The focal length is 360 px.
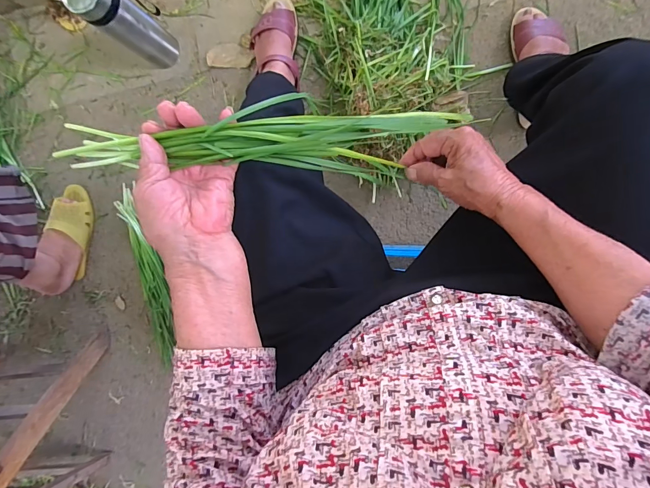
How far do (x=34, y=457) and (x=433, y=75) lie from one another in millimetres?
1338

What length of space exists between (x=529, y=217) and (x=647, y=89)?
0.459 feet

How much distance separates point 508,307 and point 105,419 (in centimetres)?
103.0

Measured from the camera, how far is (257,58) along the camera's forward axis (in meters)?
0.79

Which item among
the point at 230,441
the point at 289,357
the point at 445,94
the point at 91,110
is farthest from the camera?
the point at 91,110

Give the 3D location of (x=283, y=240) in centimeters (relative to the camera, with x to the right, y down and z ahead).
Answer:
(-4.7, -0.4, 41.9)

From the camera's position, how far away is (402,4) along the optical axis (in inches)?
28.81

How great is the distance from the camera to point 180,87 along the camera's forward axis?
34.69 inches

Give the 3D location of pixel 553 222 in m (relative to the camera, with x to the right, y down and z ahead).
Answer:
(0.196, -0.019, 0.296)

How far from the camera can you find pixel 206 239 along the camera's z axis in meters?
0.31

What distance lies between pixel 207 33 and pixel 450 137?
0.76m

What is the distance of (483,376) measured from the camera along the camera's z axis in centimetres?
24.5

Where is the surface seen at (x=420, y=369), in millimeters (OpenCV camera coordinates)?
(71, 92, 264)

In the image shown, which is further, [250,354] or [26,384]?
[26,384]

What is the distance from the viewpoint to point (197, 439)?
28.5 centimetres

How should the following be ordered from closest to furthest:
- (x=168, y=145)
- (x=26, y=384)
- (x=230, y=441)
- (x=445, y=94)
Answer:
(x=230, y=441)
(x=168, y=145)
(x=445, y=94)
(x=26, y=384)

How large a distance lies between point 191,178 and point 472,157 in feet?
0.87

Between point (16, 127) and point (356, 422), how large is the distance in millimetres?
1192

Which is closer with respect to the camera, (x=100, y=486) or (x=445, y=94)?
(x=445, y=94)

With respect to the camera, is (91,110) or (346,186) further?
(91,110)

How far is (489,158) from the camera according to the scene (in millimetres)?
335

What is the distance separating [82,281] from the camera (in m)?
0.96

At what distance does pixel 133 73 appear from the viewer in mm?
912
